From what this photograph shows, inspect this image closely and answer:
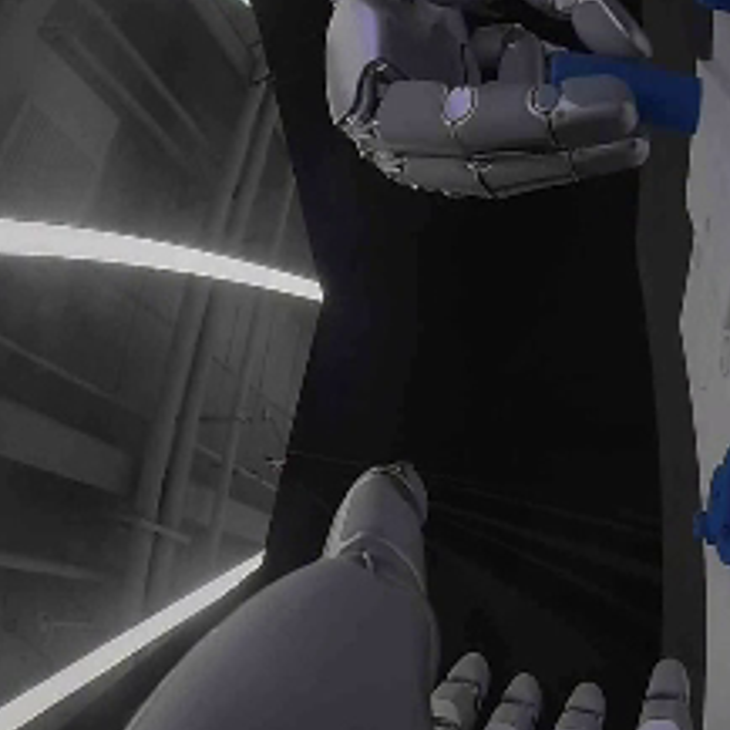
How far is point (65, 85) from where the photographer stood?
90.47 inches

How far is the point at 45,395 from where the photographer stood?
2.08 m

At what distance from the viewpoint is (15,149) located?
2078mm

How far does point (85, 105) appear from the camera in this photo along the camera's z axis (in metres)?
2.42

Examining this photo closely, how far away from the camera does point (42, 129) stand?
2.21 meters

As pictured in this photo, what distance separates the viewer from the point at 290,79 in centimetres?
159.3

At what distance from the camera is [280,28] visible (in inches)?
58.67

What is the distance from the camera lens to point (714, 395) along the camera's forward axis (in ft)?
0.94
